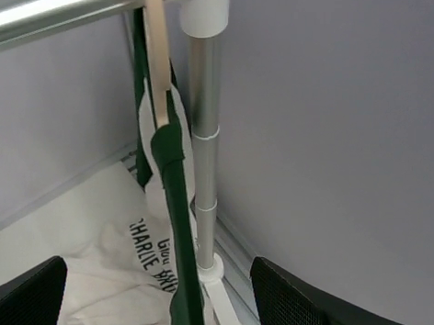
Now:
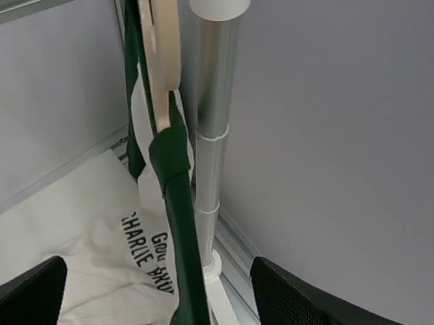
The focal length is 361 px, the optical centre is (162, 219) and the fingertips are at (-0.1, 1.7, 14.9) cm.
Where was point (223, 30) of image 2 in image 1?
[208, 45]
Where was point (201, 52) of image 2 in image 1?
[192, 66]
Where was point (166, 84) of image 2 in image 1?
[162, 83]
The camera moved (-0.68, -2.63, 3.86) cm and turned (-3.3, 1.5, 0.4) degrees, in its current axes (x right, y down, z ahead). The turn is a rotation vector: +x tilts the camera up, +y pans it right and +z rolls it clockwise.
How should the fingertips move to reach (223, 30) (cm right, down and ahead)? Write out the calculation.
Same point in image 1: (208, 45)
Lens distortion: small
With the camera's turn undone = (208, 45) rotated by (3.3, -1.5, -0.4) degrees = (198, 19)
Parallax in x = 198 - 223 = -25 px
Pixels from centre = 198 - 162 = 36 px
Depth = (focal length × move right - pixels from centre × move ahead) / parallax = (361 × (-0.68) - 36 × 3.86) / (-25) = (-245.48 - 138.96) / (-25) = -384.44 / (-25) = 15.4 cm
Right of the camera ≈ 2.7 cm
Down from the camera ≈ -8.2 cm
From the fingertips = (right, down, depth) - fingertips = (2.7, -8.2, 15.4) - (-0.1, 1.7, 14.9) = (2.8, -9.9, 0.5) cm
Between the fingers? no
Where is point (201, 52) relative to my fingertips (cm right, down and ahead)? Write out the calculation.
Same point in image 1: (192, 66)
Lens distortion: small
With the camera's turn undone = (192, 66) rotated by (3.3, -1.5, -0.4) degrees = (182, 41)
Parallax in x = 182 - 201 = -19 px
Pixels from centre = 182 - 162 = 20 px
Depth = (focal length × move right - pixels from centre × move ahead) / parallax = (361 × (-0.68) - 20 × 3.86) / (-19) = (-245.48 - 77.2) / (-19) = -322.68 / (-19) = 17.0 cm
Right of the camera = (x - centre x) × depth / focal length = (201 - 162) × 17.0 / 361 = 1.8 cm
Down from the camera = (y - centre y) × depth / focal length = (52 - 219) × 17.0 / 361 = -7.9 cm
From the fingertips = (right, down, depth) - fingertips = (1.8, -7.9, 17.0) - (-0.1, 1.7, 14.9) = (1.9, -9.6, 2.1) cm
Between the fingers? no
